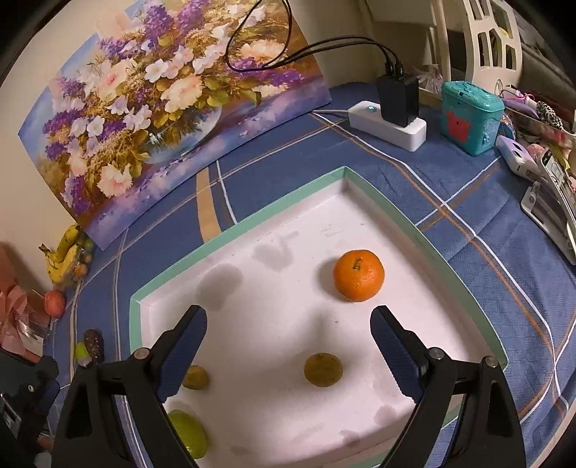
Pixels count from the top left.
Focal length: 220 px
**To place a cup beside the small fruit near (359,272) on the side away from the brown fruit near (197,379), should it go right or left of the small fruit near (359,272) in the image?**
right

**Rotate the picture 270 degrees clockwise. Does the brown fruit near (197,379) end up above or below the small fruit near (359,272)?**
below

